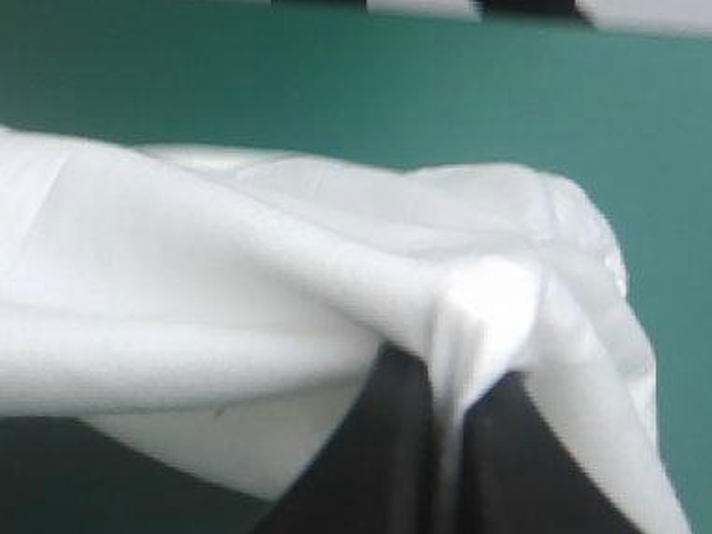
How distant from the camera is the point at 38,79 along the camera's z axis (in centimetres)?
49.4

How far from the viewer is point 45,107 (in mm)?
487

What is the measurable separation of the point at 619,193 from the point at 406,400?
0.366m

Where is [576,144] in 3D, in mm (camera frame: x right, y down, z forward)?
(111, -61, 455)

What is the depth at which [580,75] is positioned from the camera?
0.470 m

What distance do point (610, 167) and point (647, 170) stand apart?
1.8cm

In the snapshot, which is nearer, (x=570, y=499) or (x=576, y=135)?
(x=570, y=499)

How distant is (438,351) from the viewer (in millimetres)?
111

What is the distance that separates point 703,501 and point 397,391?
326 millimetres

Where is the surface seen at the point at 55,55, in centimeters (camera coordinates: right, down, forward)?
(-16.0, -11.4, 50.0)

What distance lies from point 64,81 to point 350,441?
1.451 ft

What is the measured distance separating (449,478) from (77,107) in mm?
423

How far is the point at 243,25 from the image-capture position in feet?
1.643

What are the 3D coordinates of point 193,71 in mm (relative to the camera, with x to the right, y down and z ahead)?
(-86, -104, 490)

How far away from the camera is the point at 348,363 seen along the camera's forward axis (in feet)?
0.424

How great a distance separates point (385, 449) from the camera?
9.2cm

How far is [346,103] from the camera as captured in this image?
47.5cm

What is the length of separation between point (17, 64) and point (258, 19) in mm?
128

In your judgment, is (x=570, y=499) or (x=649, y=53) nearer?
(x=570, y=499)

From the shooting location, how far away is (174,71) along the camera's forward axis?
0.491 m
